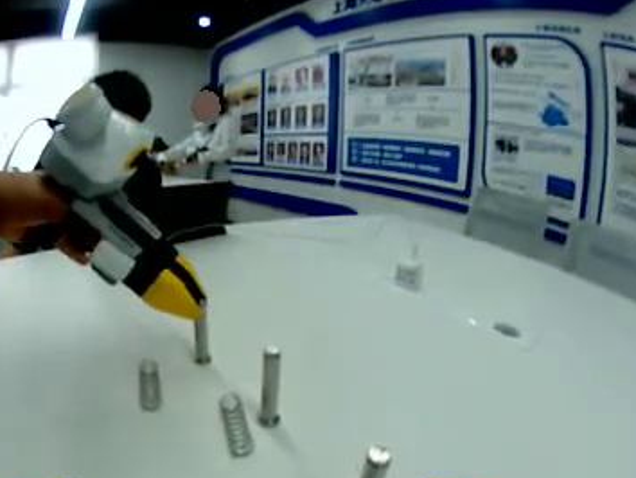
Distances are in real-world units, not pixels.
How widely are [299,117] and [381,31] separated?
1.204m

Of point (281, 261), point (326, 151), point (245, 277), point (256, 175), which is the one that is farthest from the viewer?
point (256, 175)

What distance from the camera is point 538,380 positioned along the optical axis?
0.325m

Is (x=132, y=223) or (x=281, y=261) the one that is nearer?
(x=132, y=223)

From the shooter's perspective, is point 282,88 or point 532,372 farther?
point 282,88

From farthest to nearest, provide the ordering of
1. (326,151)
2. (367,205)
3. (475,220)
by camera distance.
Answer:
(326,151) > (367,205) > (475,220)

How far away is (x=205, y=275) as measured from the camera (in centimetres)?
53.5

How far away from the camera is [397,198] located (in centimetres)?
270.3

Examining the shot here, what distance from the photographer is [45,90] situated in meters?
3.344

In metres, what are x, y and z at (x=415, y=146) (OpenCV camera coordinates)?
(0.685, -0.650, 2.514)

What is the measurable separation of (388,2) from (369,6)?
0.205m

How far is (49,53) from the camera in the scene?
3263 mm

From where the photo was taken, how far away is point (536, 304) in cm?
55.4

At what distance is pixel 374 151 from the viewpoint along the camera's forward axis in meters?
2.820

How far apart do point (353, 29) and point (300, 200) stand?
166.5 cm

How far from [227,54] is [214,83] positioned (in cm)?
50.0

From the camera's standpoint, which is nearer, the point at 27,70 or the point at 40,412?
the point at 40,412

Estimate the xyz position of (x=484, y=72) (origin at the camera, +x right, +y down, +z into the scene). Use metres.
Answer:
(1.045, -1.049, 2.016)

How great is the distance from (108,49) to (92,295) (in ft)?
15.456

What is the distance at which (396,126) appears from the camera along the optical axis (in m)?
2.618

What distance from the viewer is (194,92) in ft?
15.228

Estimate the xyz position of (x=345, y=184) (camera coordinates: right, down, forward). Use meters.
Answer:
(0.235, -0.453, 3.097)

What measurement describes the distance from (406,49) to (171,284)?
2.683 metres
